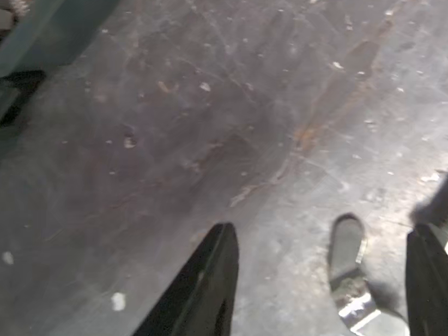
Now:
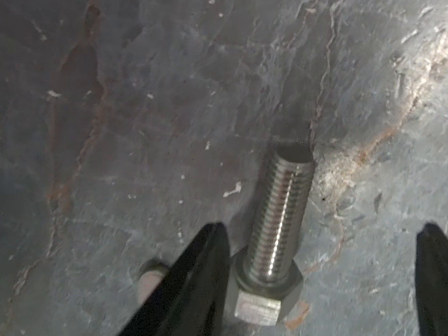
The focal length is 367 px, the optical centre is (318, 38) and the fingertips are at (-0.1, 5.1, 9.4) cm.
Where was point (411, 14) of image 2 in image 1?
out of view
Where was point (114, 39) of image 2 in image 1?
[393, 45]
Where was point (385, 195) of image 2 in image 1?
out of view
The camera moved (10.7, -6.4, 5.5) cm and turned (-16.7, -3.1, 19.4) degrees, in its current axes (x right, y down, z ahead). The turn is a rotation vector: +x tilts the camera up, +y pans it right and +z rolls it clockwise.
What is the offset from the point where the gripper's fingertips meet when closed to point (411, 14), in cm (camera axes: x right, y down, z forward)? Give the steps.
Same point in image 1: out of view, so can't triangulate
Depth by eye ≈ 11.8 cm
Right of the camera = (x − centre x) × depth ÷ focal length = (411 − 318) × 11.8 ÷ 367 = 3.0 cm
Down from the camera = (y − centre y) × depth ÷ focal length = (14 − 38) × 11.8 ÷ 367 = -0.8 cm
From the fingertips = (right, down, depth) − fingertips = (3.0, -0.8, 11.8) − (-0.1, 5.1, 9.4) = (3.1, -5.9, 2.4) cm
Between the fingers? no
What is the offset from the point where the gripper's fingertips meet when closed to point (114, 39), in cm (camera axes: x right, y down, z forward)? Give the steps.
Same point in image 1: (393, 45)
Lens distortion: small
Without the rotation = (393, 45) rotated by (16.7, 3.1, -19.4) degrees = (397, -94)
Shift in x = 397 − 114 = 283 px
Pixels from centre = 397 − 318 = 79 px
Depth = (focal length × move right − pixels from centre × move ahead) ÷ shift = (367 × 10.7 − 79 × 5.5) ÷ 283 = (3926.9 − 434.5) ÷ 283 = 3492.4 ÷ 283 = 12.3 cm
Right of the camera = (x − centre x) × depth ÷ focal length = (114 − 318) × 12.3 ÷ 367 = -6.8 cm
Down from the camera = (y − centre y) × depth ÷ focal length = (39 − 38) × 12.3 ÷ 367 = 0.0 cm
From the fingertips = (right, down, depth) − fingertips = (-6.8, 0.0, 12.3) − (-0.1, 5.1, 9.4) = (-6.7, -5.1, 2.9) cm
Between the fingers? no
